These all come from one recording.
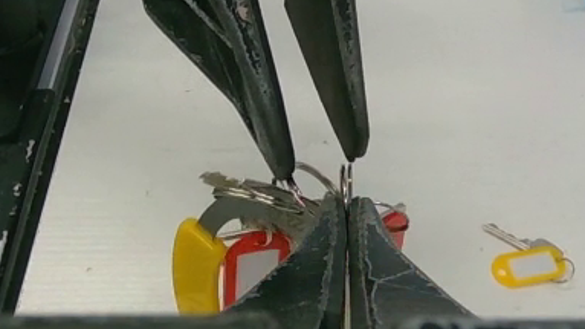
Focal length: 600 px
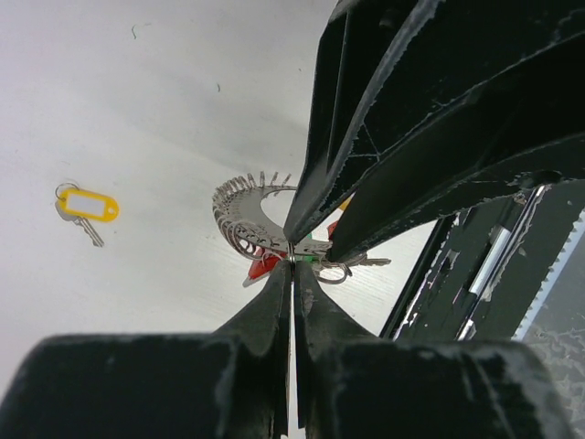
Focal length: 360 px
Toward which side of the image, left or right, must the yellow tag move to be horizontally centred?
right
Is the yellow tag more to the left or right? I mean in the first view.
right
